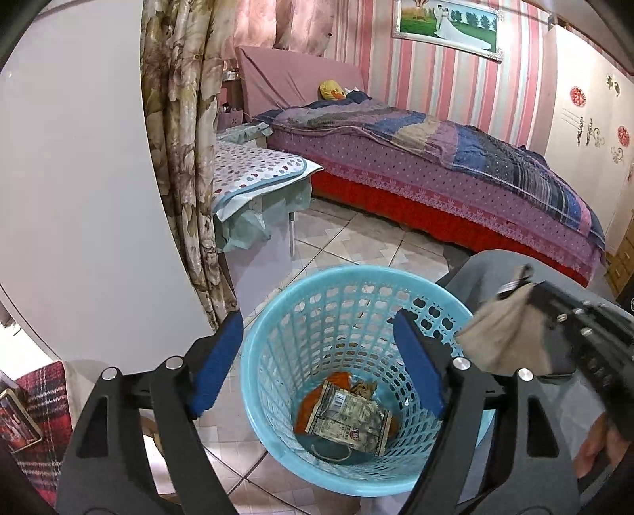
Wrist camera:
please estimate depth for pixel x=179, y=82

Estimated at 0.282 m.

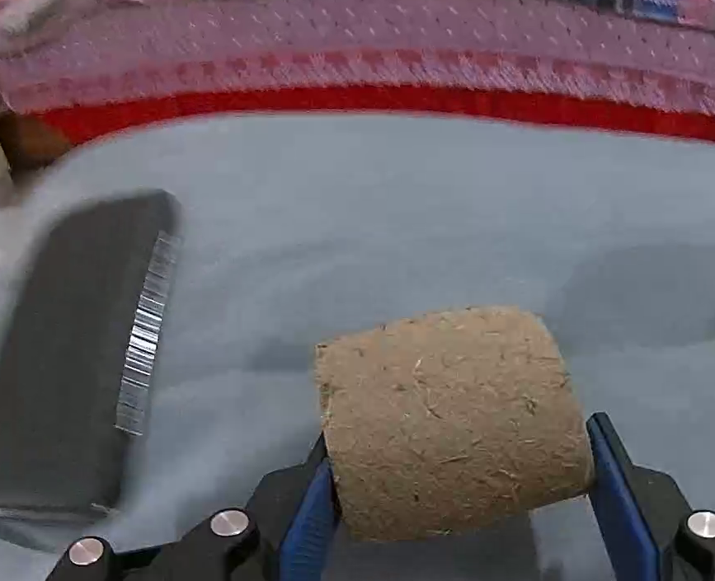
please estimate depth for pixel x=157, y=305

Estimated at 0.195 m.

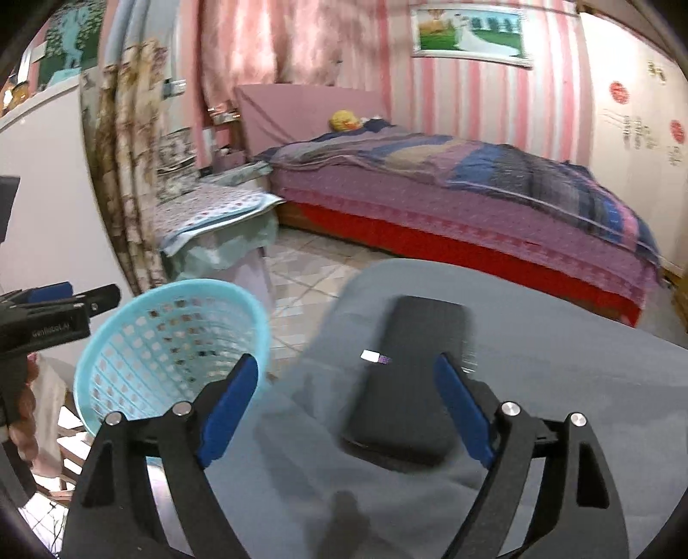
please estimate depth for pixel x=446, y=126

Estimated at 2.408 m.

